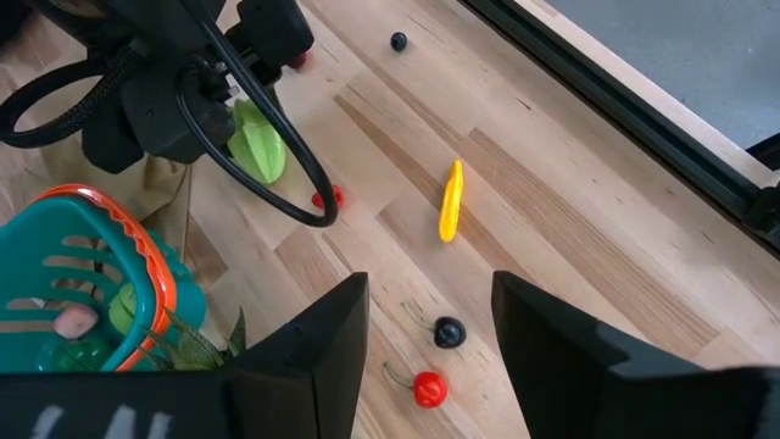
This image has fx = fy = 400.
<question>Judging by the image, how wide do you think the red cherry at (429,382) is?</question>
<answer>Width-wise, the red cherry at (429,382) comes in at 25mm.</answer>
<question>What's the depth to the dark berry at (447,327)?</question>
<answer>The camera's distance to the dark berry at (447,327) comes out to 290mm.</answer>
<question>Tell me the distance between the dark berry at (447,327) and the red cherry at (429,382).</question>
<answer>The dark berry at (447,327) and the red cherry at (429,382) are 45mm apart.</answer>
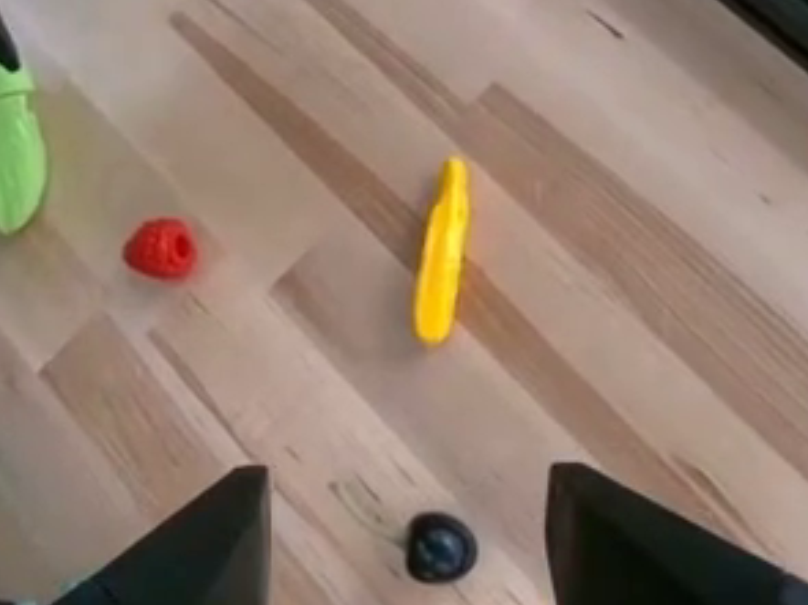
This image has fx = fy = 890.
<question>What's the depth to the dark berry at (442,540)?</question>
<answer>The camera's distance to the dark berry at (442,540) comes out to 289mm.</answer>
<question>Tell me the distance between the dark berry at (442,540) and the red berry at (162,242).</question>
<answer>The dark berry at (442,540) and the red berry at (162,242) are 146mm apart.</answer>
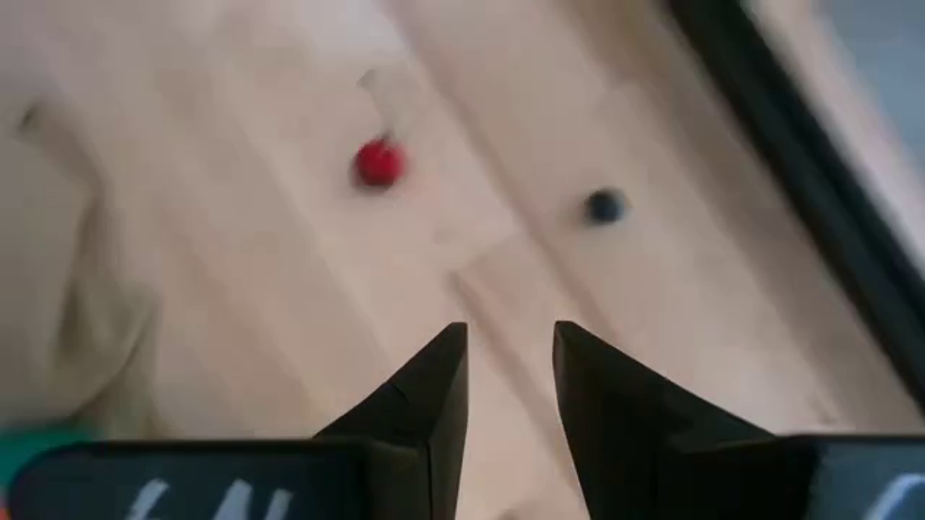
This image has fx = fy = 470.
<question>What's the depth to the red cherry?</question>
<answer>The camera's distance to the red cherry comes out to 210mm.</answer>
